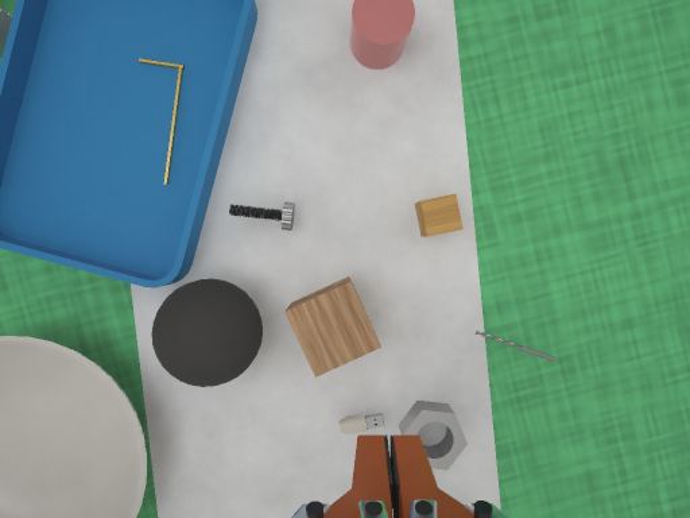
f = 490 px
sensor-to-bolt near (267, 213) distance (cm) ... 32.6
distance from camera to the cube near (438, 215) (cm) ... 31.7
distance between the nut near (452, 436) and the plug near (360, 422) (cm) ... 6.2
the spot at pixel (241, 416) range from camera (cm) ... 34.3
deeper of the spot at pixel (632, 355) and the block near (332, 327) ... spot at pixel (632, 355)
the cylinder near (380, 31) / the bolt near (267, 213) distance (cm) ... 13.3
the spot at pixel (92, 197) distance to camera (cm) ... 33.3
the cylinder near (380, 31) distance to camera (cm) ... 29.3
